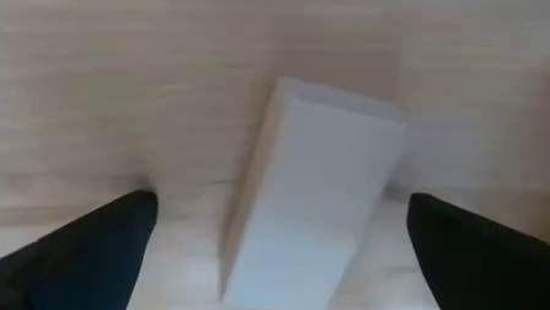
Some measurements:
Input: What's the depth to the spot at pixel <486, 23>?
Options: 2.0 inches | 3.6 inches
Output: 3.6 inches
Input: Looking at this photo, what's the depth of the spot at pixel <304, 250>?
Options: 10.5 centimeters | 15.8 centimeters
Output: 10.5 centimeters
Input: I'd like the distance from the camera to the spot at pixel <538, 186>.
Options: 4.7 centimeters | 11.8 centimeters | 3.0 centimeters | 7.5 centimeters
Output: 11.8 centimeters
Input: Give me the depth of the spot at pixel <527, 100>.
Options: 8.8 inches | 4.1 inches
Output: 4.1 inches
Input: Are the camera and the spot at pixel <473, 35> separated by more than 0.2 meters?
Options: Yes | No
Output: No
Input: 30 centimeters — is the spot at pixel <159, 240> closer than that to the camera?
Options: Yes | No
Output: Yes
